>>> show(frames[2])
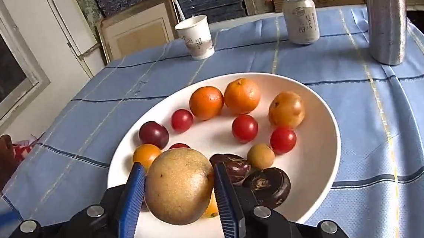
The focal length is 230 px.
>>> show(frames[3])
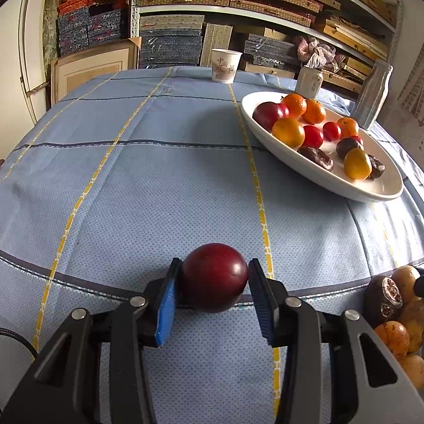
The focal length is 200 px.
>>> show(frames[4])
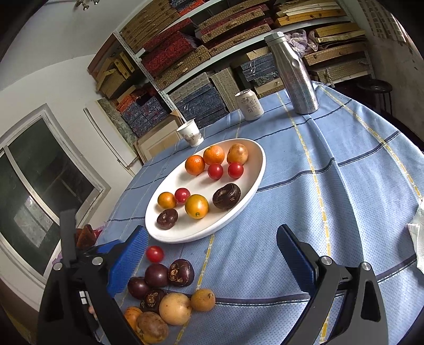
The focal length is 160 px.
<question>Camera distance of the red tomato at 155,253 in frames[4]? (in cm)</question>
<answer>22 cm</answer>
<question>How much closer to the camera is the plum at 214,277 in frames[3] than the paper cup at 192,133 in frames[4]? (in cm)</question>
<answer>44 cm</answer>
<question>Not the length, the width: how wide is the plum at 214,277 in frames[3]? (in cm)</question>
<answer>4 cm</answer>
